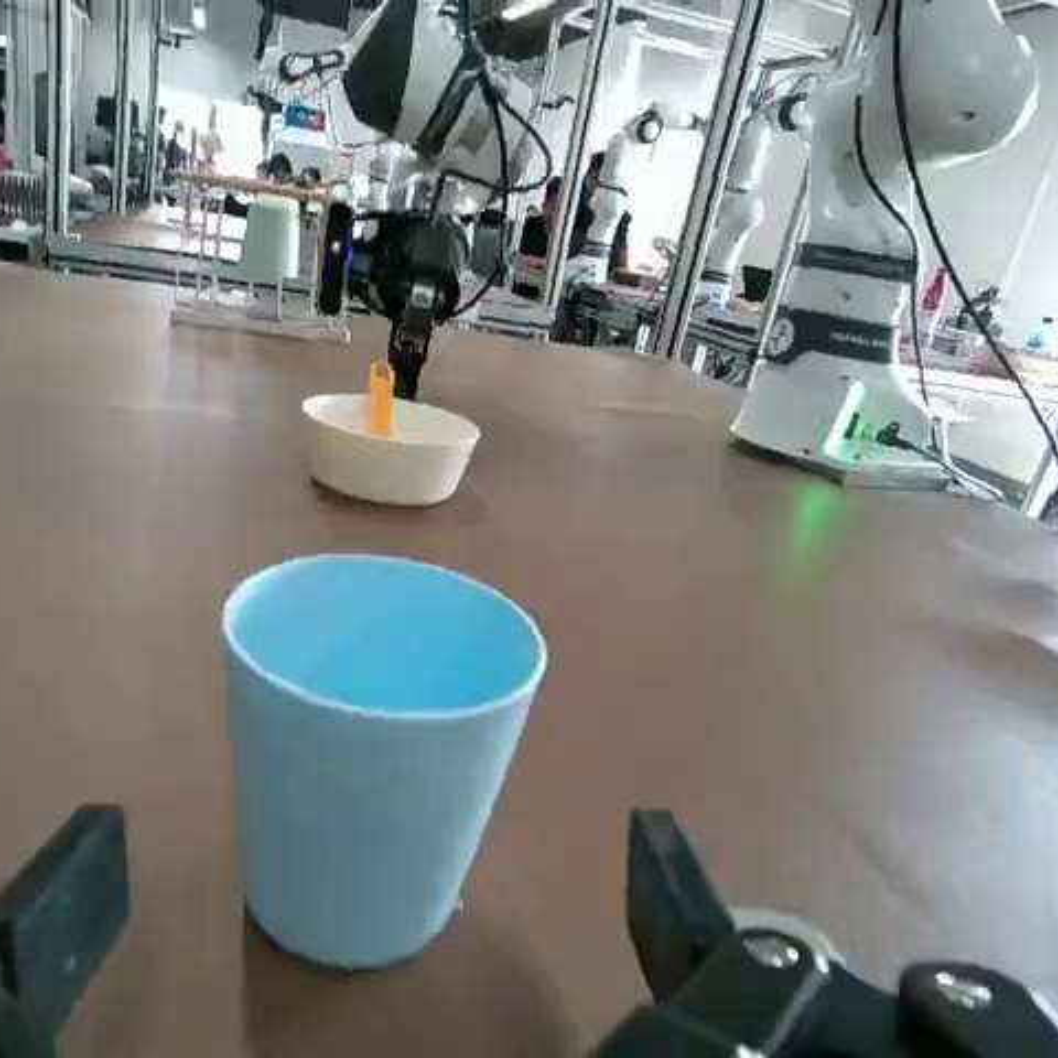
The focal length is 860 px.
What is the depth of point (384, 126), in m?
0.64
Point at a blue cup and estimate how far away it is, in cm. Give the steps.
Position in the image: (382, 673)
Endpoints: (379, 559), (406, 957)
Size in pixels = sqrt((406 - 379)^2 + (957 - 559)^2) = 399 px
Real size ≈ 10.3 cm
Distance from the camera = focal length * real size / size in pixels = 860 * 10.3 / 399 = 22.2 cm
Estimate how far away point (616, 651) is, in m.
0.40
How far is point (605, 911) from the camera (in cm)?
24.6
